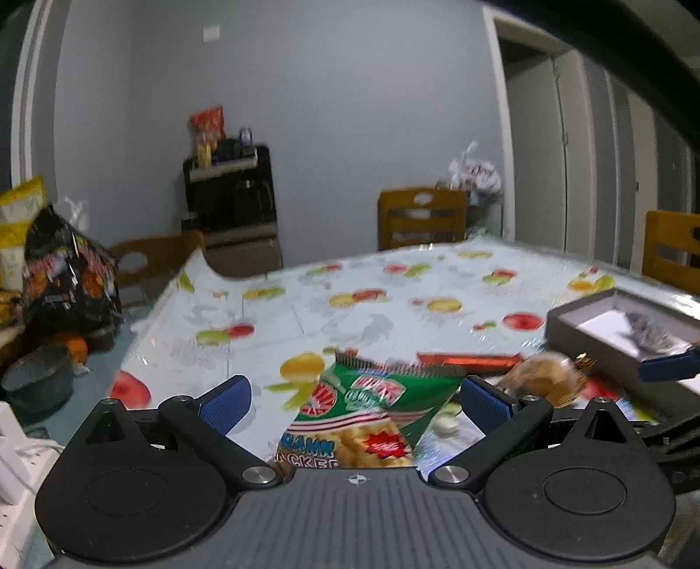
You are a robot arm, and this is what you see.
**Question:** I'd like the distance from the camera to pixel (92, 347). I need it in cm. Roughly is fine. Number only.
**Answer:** 40

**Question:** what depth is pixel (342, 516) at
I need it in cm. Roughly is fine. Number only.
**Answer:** 5

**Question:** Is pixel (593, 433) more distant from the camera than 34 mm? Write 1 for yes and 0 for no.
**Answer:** 1

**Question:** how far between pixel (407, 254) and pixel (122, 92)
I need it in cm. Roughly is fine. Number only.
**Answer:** 156

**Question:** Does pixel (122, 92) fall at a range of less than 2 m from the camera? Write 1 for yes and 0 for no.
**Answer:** 1

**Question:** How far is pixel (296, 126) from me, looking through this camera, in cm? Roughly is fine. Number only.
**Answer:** 137

